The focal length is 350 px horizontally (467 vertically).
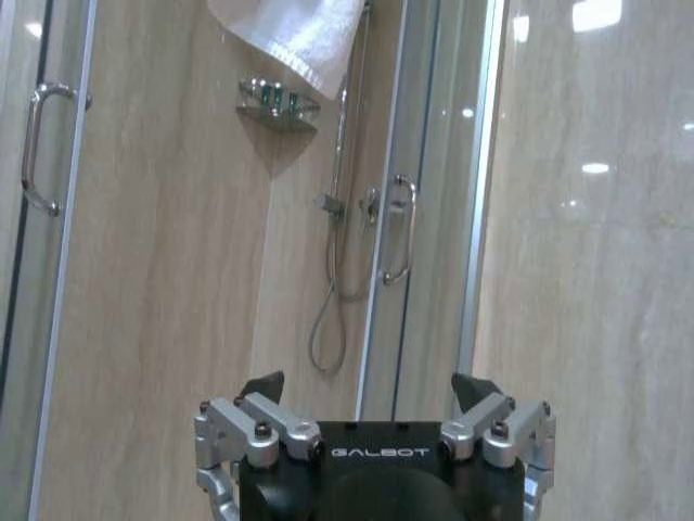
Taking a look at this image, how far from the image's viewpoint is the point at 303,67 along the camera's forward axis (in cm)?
50.1

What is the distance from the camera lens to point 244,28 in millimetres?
530
